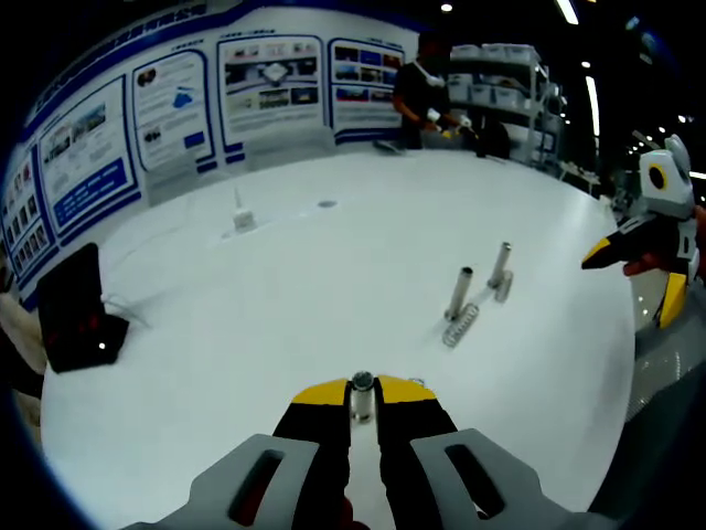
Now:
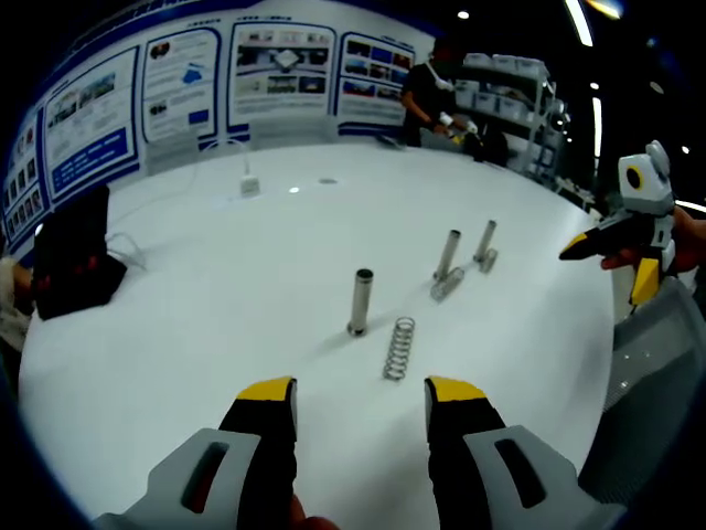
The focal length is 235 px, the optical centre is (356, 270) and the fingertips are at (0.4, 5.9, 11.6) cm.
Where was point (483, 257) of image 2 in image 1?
[499, 282]
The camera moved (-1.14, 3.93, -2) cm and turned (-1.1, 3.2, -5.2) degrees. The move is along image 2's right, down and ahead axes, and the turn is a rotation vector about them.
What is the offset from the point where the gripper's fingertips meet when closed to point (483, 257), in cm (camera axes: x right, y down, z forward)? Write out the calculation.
Same point in image 1: (499, 282)
Lens distortion: too large to triangulate
Estimated depth ≈ 27.9 cm
Right of the camera ≈ 16.9 cm
Down from the camera ≈ -1.7 cm
From the fingertips = (right, down, depth) - fingertips = (16.9, -1.7, 27.9) - (0.4, 5.9, 11.6) = (16.5, -7.6, 16.3) cm
Between the fingers? no
